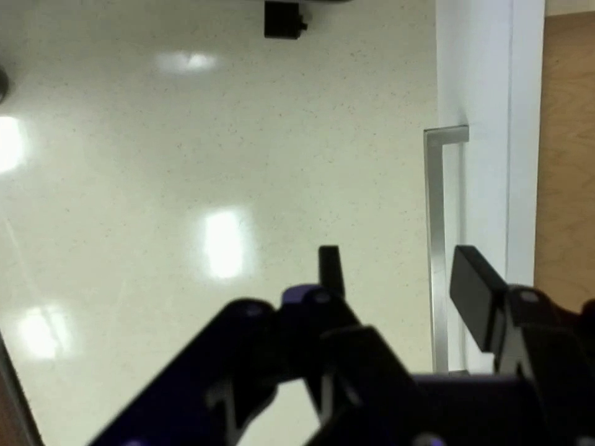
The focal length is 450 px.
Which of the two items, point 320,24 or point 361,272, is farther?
point 361,272

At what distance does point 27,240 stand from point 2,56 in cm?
41.5

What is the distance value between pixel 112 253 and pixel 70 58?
448 mm

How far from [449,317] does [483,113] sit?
0.22 meters

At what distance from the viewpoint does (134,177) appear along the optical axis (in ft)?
3.50

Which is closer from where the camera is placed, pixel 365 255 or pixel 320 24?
pixel 320 24

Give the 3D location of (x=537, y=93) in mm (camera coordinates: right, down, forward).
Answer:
(152, -82, 284)

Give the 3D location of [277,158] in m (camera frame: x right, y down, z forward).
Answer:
(-0.045, -0.150, 1.062)

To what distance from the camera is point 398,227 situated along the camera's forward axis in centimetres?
112.7

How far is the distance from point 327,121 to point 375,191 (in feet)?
0.67

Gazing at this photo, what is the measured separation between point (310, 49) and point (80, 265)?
2.474 ft

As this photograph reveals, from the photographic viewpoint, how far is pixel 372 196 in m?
1.10

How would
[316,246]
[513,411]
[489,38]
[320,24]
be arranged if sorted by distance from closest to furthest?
[513,411] → [489,38] → [320,24] → [316,246]

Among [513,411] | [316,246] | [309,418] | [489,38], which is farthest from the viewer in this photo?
[309,418]

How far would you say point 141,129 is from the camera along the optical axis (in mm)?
1033

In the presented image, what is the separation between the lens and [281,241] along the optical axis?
1127 millimetres

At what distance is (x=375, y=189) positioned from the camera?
1.09 metres

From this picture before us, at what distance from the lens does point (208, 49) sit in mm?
983

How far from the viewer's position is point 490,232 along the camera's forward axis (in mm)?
340

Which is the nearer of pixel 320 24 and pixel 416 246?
pixel 320 24

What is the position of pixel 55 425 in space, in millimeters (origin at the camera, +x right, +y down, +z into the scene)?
(-687, 578, 1314)

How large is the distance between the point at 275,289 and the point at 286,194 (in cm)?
25.6

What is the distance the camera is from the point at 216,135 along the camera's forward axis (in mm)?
1041
